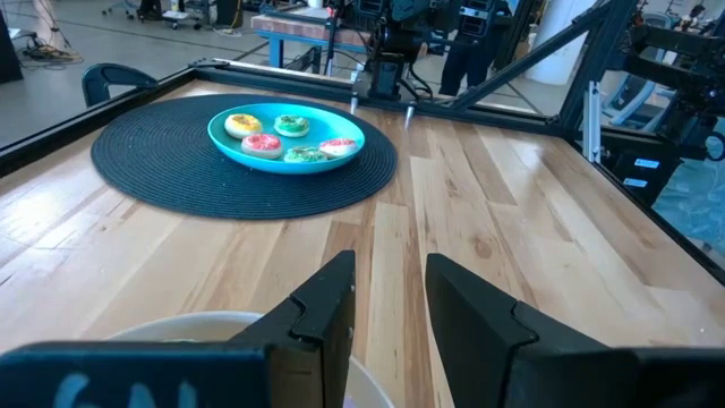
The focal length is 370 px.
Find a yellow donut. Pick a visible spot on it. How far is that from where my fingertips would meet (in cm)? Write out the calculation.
Where the fingertips would meet: pixel (399, 271), depth ≈ 11.0 cm
Yellow donut: pixel (242, 125), depth ≈ 49.5 cm
Ahead = object depth - fingertip depth = 49.5 - 11.0 = 38.5 cm
Right of the fingertips ≈ -17.6 cm
Down from the fingertips ≈ -13.0 cm
Straight-line distance = sqrt(ahead^2 + right^2 + down^2) = sqrt(38.5^2 + (-17.6)^2 + (-13.0)^2) = 44.3 cm
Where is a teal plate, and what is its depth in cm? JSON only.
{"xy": [331, 126], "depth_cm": 54.8}
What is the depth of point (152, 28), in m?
4.543
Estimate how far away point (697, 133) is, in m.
0.711
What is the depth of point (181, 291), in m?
0.270
